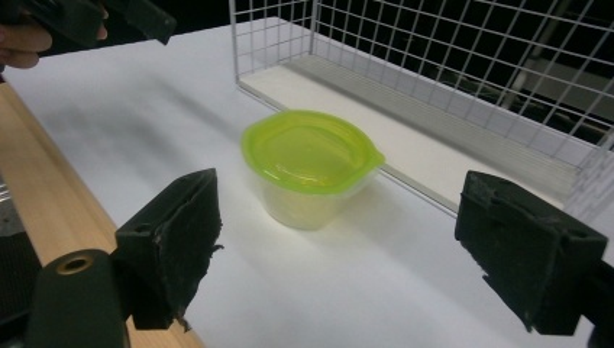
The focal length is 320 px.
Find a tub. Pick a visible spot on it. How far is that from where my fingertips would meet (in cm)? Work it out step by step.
Where the fingertips would meet: pixel (331, 192), depth ≈ 11.2 cm
Tub: pixel (312, 164), depth ≈ 24.5 cm
Ahead = object depth - fingertip depth = 24.5 - 11.2 = 13.3 cm
Right of the fingertips ≈ -0.4 cm
Down from the fingertips ≈ -1.4 cm
Straight-line distance = √(ahead² + right² + down²) = √(13.3² + (-0.4)² + (-1.4)²) = 13.4 cm
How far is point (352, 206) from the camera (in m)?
0.292
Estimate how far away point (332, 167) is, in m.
0.242
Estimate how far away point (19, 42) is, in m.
0.215
